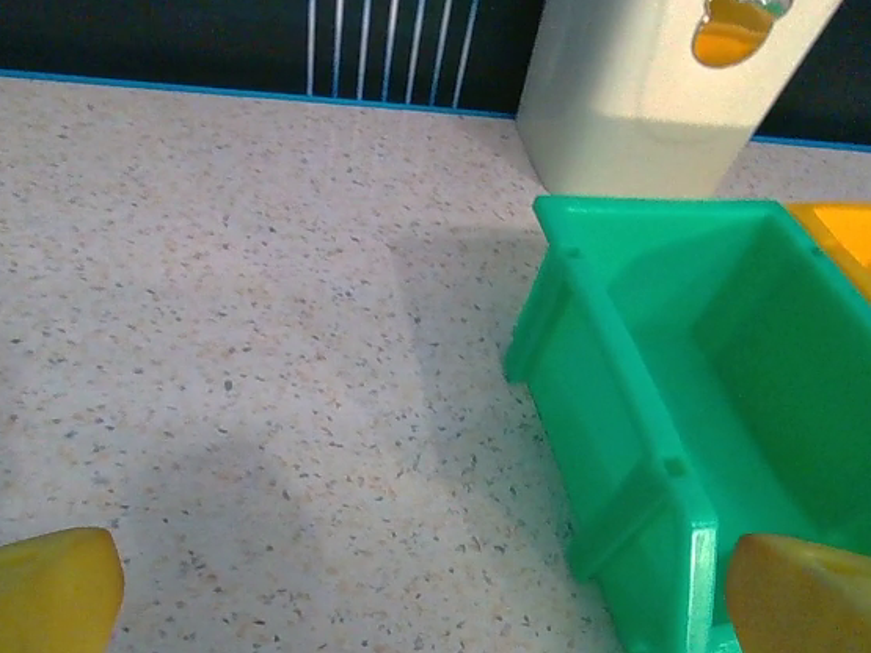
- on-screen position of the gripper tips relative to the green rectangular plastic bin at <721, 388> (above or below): below
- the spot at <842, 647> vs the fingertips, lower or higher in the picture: lower
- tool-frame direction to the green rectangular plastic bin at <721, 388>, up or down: down
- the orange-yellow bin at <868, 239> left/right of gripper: right
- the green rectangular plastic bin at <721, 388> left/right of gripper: right
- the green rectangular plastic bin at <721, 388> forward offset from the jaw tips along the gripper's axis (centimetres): 18.9
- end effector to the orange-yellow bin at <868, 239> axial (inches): 8.6
